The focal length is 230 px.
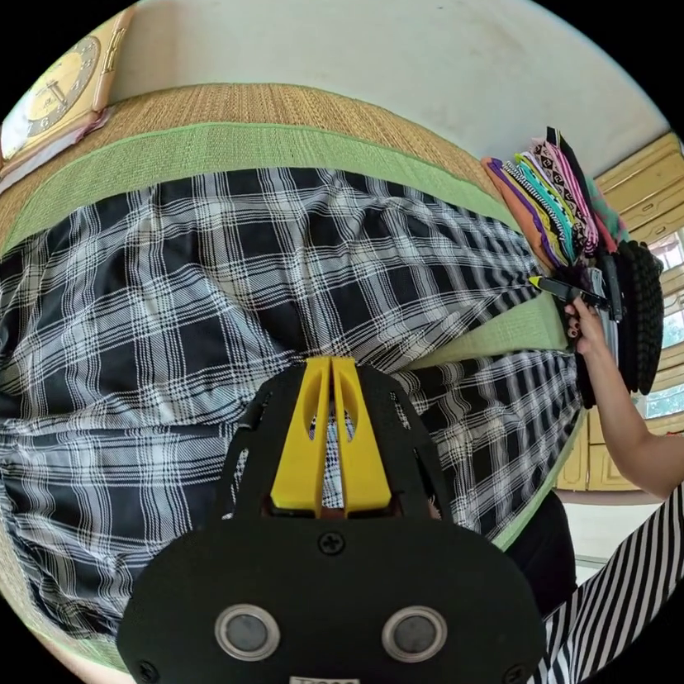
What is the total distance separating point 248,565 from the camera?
0.034 m

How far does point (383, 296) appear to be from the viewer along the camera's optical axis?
0.772 ft

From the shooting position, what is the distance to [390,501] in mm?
59

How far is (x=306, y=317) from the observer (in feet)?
0.638

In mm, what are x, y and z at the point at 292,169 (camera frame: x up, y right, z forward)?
(217, -59, 245)

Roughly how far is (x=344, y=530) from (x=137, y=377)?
6.85 inches

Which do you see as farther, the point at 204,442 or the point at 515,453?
the point at 515,453

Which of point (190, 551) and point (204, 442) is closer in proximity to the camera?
point (190, 551)

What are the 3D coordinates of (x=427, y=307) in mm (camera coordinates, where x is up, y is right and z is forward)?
(41, 98, 258)

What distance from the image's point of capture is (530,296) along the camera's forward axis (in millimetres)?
421

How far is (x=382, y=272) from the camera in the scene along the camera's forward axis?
245 mm

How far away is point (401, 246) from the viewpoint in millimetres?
272

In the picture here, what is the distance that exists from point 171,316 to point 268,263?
93 mm

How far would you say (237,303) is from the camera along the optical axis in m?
0.175

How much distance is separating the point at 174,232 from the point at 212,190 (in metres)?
0.068

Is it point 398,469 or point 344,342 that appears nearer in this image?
point 398,469

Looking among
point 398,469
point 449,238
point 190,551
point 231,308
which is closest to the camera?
point 190,551

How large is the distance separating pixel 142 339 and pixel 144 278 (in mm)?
55

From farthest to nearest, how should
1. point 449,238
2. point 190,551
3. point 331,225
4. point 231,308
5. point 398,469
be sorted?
point 449,238
point 331,225
point 231,308
point 398,469
point 190,551

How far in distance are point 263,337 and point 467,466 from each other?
25.5cm

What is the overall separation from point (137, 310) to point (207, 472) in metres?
0.137

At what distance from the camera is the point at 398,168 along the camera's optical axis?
0.346 meters

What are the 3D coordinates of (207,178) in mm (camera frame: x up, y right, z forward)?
(188, -145, 198)
